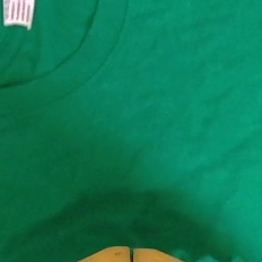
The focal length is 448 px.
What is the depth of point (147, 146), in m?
0.282
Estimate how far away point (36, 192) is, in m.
0.264
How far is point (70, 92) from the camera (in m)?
0.284
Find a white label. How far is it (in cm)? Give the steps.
Position in the image: (19, 5)
Endpoints: (4, 5), (34, 5)
Size in pixels = 34 - 4 = 30 px
True size ≈ 2.0 cm
Distance from the camera = focal length · true size / size in pixels = 448 · 2.0 / 30 = 29.9 cm
